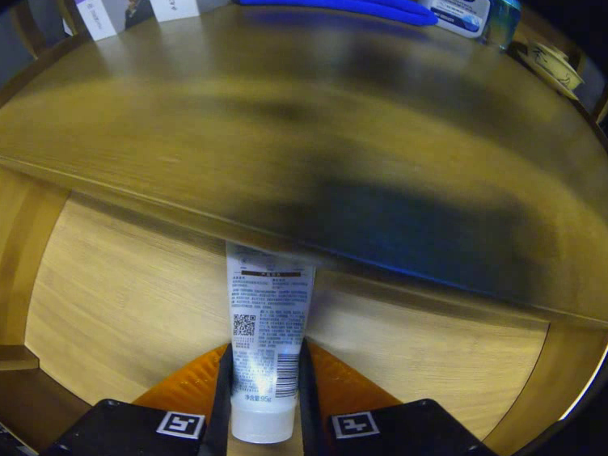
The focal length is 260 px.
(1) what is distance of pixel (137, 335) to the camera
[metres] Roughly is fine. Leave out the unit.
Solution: 0.14
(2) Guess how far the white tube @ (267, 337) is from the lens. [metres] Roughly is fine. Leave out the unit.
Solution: 0.12
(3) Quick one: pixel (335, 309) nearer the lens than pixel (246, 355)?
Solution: no
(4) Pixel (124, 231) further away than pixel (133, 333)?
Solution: yes
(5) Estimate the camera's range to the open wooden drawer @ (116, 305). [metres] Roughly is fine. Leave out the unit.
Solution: 0.15
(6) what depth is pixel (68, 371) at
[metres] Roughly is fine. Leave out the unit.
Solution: 0.12
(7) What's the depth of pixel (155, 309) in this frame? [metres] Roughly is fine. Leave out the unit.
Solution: 0.15
